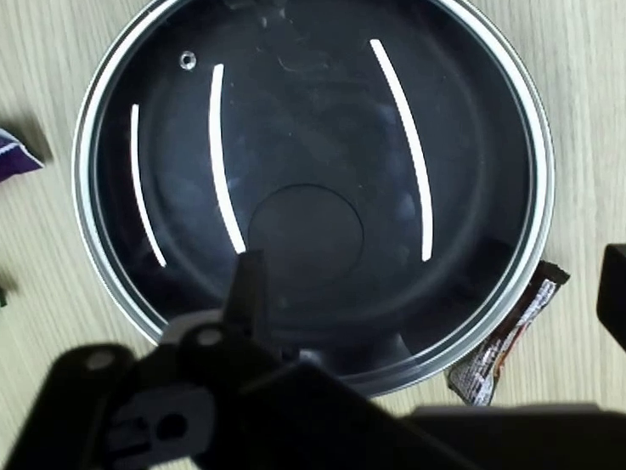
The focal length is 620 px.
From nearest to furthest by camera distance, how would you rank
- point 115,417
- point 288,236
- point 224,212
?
point 115,417 < point 288,236 < point 224,212

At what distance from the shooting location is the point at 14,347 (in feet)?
1.60

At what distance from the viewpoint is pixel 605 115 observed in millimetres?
396

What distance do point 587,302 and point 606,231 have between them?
0.185 feet

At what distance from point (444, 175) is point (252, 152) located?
0.426ft

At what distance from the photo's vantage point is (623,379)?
0.47 meters

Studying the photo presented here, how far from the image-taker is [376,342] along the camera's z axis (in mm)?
439

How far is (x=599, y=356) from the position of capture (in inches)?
18.42

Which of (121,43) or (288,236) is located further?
(121,43)

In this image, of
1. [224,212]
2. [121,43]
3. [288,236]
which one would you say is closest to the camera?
[288,236]

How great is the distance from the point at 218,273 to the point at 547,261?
23.3 centimetres

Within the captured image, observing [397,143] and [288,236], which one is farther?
[397,143]

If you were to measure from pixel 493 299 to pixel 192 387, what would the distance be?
313 millimetres

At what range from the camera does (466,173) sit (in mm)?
412

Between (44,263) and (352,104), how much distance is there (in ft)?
0.83

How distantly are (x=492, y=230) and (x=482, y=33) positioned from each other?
13.6cm

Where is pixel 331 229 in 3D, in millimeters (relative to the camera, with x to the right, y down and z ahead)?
(9, -3, 304)

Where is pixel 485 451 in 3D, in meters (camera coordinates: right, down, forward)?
(0.024, 0.030, 0.087)

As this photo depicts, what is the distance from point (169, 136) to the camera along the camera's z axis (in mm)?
411

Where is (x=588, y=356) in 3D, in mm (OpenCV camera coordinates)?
(206, 90, 468)

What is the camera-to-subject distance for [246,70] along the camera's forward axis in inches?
15.49

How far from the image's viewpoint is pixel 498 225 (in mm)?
399

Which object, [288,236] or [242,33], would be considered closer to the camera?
[288,236]
